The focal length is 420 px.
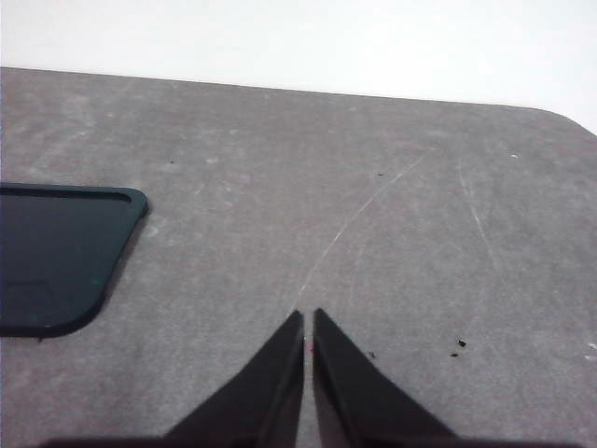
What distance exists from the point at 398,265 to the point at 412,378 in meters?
0.105

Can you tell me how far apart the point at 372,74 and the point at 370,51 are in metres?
0.034

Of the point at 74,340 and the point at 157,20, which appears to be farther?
the point at 157,20

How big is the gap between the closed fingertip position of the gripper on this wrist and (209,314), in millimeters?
165

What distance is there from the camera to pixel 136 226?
34.2cm

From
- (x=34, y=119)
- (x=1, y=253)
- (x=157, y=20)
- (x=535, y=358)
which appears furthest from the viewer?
(x=157, y=20)

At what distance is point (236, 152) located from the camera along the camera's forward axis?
47.6 centimetres

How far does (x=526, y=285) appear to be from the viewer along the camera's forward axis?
330 mm

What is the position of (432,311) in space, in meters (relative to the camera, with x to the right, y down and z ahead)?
(0.088, 0.062, 0.295)

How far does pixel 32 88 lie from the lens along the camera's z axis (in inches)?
22.77

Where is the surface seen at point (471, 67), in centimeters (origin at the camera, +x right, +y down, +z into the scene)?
(26.3, -24.7, 67.3)

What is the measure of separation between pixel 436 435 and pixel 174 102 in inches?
23.47

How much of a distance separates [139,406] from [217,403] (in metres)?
0.169

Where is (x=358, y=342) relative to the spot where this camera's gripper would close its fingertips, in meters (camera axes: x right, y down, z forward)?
(0.032, 0.046, 0.142)

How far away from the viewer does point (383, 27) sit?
634mm

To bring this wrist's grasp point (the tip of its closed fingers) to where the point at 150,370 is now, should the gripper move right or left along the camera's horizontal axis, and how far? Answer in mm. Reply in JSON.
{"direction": "left", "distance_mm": 87}

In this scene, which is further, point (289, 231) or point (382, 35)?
point (382, 35)

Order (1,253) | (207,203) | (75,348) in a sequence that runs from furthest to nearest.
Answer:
(207,203), (1,253), (75,348)

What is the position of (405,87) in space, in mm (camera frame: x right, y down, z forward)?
(161, -221, 686)

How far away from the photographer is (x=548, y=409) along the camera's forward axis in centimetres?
23.8

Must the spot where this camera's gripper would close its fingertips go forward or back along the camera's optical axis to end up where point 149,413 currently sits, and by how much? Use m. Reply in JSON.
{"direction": "forward", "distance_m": 0.091}

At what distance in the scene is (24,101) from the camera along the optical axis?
21.15 inches

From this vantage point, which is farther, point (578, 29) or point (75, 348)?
point (578, 29)

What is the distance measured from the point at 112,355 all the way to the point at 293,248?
0.151 meters

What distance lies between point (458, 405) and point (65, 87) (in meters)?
0.628

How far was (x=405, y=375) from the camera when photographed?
248 millimetres

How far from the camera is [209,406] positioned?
0.075 m
